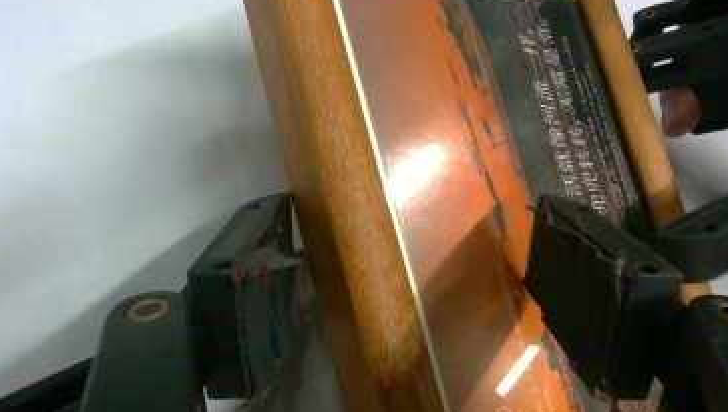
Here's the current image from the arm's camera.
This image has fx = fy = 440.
<question>in the picture how much farther away the point at (x=69, y=63) is than the point at (x=3, y=380)
Use mm. Format: JSON</question>
<answer>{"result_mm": 36}</answer>
<question>Compute the norm of the vector from the point at (x=3, y=380) to the point at (x=389, y=25). Use mm. Format: JSON</question>
<answer>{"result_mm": 108}</answer>
<question>Tell me the distance from the viewpoint to the point at (x=135, y=153). Use mm. Format: JSON</question>
<answer>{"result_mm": 115}</answer>
<question>Which has more distance from the camera: the point at (x=389, y=25) or the point at (x=720, y=185)? Format: JSON</question>
<answer>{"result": "point at (x=720, y=185)"}</answer>
<question>So how far away from us is the point at (x=497, y=101) in this picture (mm)? Format: JSON</question>
<answer>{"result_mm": 111}</answer>
